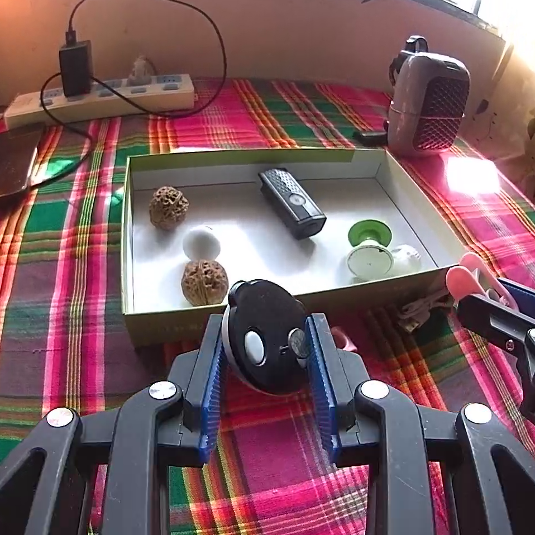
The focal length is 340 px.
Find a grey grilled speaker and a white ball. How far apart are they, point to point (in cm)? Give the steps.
Grey grilled speaker: at (430, 103), depth ≈ 33.7 cm
White ball: at (201, 242), depth ≈ 22.0 cm
Offset across the image ≈ 27.6 cm
Depth offset = 33.7 - 22.0 = 11.7 cm
Straight-line distance = sqrt(offset across the image^2 + depth offset^2) = sqrt(27.6^2 + 11.7^2) = 30.0 cm
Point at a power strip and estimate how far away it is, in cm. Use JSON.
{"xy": [98, 100], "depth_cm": 36.0}
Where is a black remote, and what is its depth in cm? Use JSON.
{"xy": [293, 204], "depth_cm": 25.7}
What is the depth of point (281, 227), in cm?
27.0
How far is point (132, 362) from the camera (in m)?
0.176
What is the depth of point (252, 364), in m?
0.098
